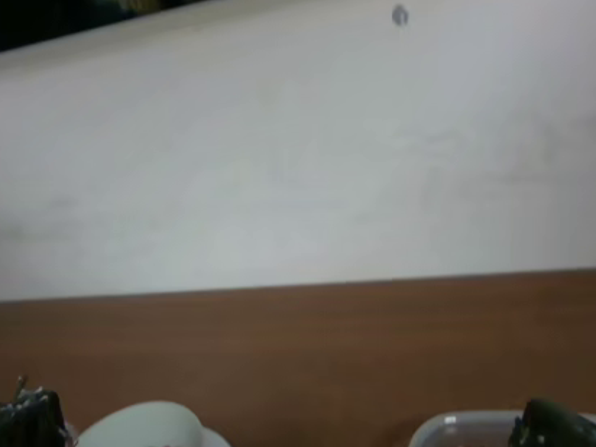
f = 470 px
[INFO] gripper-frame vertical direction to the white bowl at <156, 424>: Down.
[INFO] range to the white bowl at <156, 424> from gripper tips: 35 centimetres.
